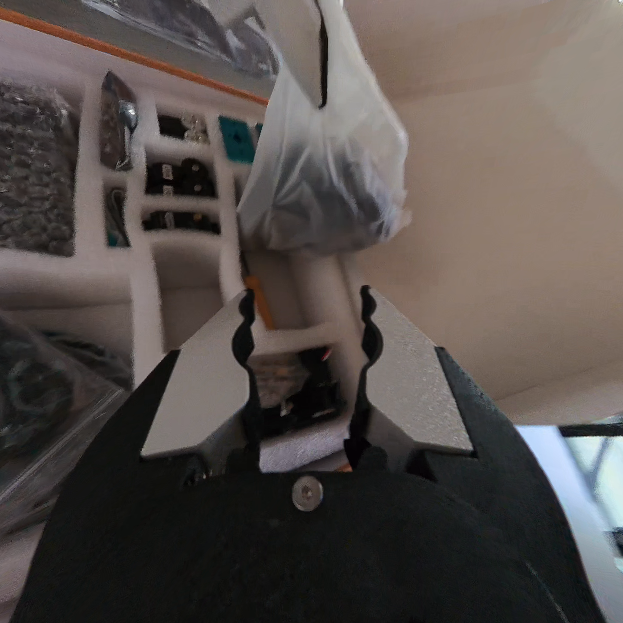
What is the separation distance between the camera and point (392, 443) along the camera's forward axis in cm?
6.6

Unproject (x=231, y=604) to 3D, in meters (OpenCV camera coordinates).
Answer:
(-0.012, 0.043, 0.038)

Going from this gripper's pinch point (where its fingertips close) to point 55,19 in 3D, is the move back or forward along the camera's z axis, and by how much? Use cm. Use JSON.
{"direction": "forward", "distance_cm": 14.0}

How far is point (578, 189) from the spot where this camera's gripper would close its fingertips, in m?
0.305

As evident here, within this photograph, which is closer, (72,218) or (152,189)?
(72,218)

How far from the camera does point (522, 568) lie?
0.041 metres

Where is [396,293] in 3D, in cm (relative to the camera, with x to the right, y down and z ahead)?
(6.9, -1.5, 21.4)

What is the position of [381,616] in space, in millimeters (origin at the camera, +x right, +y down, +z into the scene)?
(10, 43, 37)

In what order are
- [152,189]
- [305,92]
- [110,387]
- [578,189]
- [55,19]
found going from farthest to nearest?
1. [55,19]
2. [578,189]
3. [152,189]
4. [110,387]
5. [305,92]

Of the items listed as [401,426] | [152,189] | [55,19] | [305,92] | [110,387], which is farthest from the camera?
[55,19]

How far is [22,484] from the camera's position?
0.110 meters

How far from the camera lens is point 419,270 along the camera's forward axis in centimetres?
22.2

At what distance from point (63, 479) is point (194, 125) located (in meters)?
0.263

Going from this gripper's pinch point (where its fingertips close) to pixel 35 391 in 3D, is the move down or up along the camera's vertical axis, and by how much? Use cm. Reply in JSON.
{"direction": "down", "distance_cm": 5.2}

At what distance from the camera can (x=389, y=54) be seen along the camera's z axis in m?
0.254

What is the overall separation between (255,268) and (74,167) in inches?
5.34

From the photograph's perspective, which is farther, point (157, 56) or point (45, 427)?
point (157, 56)

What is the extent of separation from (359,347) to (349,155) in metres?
0.128

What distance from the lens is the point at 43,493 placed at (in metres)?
0.114

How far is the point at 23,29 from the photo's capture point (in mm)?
177

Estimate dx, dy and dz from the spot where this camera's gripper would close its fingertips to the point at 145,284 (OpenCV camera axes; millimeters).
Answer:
(-98, -3, 4)

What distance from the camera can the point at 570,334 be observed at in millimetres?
208

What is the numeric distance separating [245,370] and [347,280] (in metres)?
0.153

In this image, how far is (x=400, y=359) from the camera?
0.086 metres

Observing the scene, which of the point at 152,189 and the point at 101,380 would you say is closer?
the point at 101,380

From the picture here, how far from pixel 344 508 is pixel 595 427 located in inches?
63.23

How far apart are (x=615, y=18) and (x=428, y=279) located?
32.9 centimetres
